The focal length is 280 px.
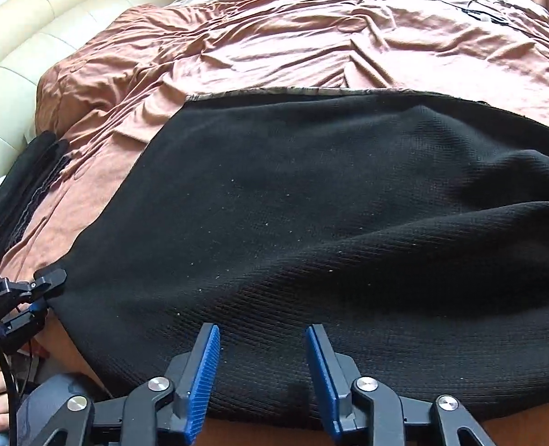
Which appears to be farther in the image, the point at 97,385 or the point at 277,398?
the point at 97,385

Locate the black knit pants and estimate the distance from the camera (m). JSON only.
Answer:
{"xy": [356, 225], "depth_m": 0.157}

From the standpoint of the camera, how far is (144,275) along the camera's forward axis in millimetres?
195

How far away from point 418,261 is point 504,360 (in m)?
0.065

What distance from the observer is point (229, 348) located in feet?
0.452

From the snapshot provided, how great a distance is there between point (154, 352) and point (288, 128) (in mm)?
191

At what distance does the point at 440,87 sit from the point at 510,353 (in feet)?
0.825

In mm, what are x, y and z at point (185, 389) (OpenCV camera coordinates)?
(-25, 46, 71)

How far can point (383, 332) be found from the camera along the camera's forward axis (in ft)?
0.405

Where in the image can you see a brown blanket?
(311,44)

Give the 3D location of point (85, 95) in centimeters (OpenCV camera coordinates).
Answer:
(-41.4, -30.6, 52.0)

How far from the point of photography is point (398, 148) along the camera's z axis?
0.176 m

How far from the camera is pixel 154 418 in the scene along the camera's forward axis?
5.8 cm

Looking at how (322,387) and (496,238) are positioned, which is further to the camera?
(496,238)

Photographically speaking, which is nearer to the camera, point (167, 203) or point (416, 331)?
point (416, 331)

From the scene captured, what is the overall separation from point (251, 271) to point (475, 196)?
135 mm

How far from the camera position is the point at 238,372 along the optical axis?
0.128m

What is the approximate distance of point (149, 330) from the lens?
0.157m

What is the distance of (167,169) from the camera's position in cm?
26.0
